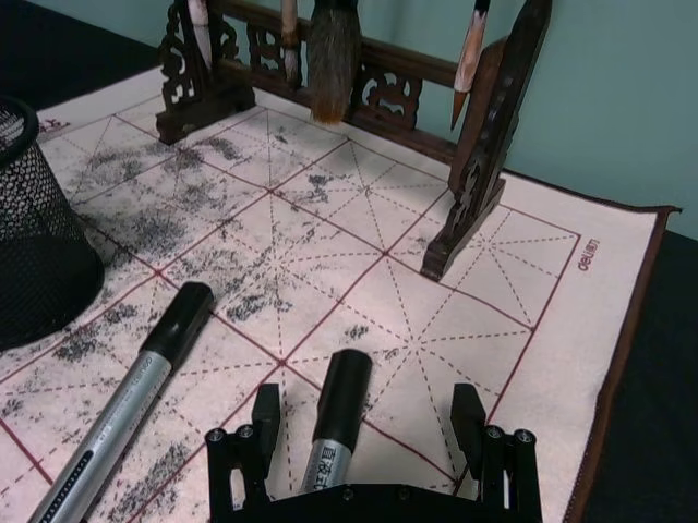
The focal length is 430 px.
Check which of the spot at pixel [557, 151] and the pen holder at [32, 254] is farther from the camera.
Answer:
spot at pixel [557, 151]
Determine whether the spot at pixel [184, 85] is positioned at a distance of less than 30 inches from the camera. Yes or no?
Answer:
yes
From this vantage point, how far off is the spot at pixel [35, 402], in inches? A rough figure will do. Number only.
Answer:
8
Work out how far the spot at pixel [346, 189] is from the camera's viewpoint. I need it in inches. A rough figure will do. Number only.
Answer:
13
